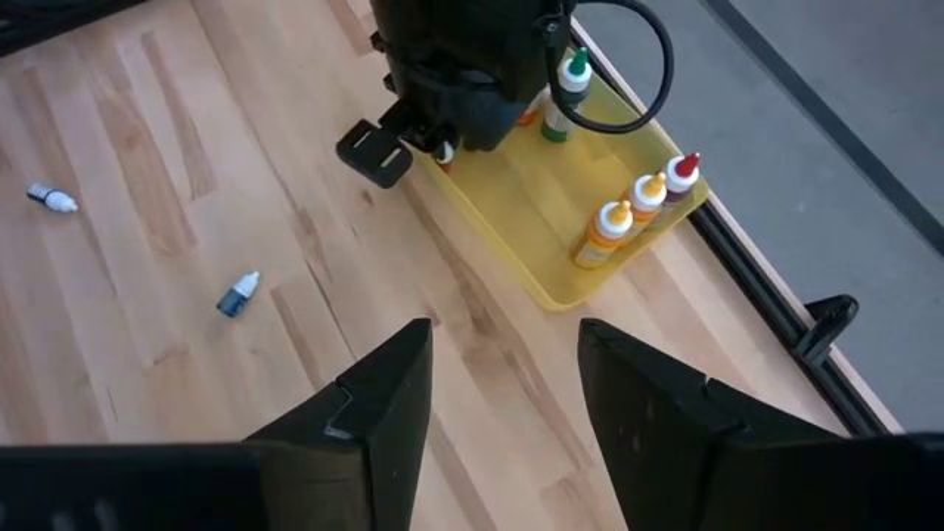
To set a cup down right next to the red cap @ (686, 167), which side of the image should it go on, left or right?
right
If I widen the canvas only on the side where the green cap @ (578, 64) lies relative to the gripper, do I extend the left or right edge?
right
